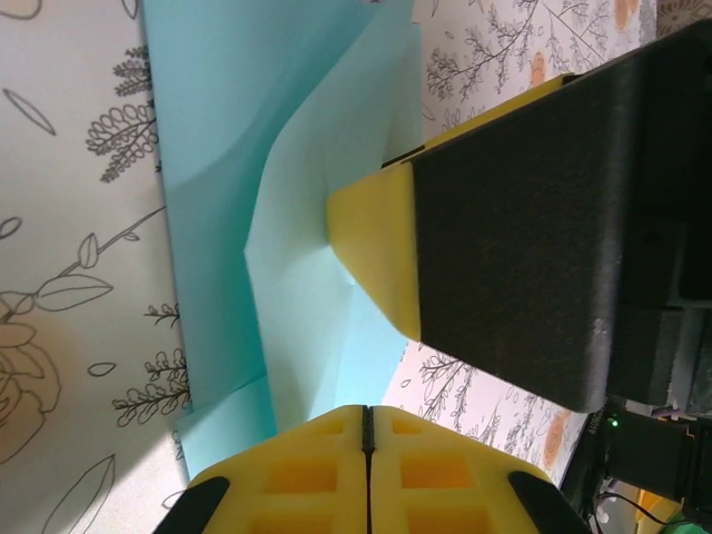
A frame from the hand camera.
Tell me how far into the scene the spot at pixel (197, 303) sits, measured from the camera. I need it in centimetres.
10 centimetres
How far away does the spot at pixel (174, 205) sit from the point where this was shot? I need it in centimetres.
9 centimetres
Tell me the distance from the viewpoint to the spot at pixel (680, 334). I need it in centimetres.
7 centimetres
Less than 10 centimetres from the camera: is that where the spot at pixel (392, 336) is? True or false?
False
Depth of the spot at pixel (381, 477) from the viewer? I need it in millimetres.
63 millimetres
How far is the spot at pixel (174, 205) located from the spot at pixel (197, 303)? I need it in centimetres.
2 centimetres
